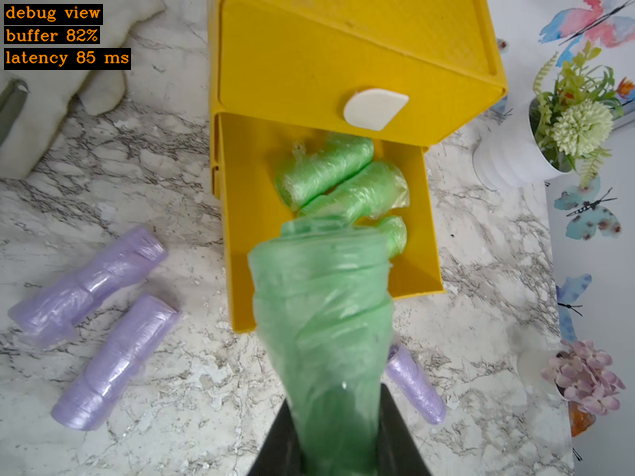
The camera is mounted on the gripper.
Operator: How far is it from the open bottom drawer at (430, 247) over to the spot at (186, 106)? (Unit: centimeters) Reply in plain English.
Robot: My estimate is 31.5 cm.
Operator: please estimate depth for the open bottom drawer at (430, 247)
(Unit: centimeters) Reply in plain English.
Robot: 25.7 cm.
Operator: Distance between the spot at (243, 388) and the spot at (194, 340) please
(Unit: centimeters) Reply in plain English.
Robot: About 7.0 cm.
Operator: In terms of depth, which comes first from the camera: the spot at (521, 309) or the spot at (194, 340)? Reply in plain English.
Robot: It's the spot at (194, 340).
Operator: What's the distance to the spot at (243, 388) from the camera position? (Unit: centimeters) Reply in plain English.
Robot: Approximately 28.6 cm.
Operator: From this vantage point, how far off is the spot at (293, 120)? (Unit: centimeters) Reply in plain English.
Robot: Depth: 20.1 cm.
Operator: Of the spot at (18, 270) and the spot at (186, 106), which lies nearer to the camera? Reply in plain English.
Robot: The spot at (18, 270) is closest.
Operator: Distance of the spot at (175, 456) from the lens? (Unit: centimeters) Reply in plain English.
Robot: Approximately 25.5 cm.
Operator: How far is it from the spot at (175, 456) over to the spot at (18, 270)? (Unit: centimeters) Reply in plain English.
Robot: Approximately 20.6 cm.
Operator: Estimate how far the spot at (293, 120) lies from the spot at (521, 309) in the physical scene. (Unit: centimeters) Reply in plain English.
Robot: That's roughly 52.5 cm.
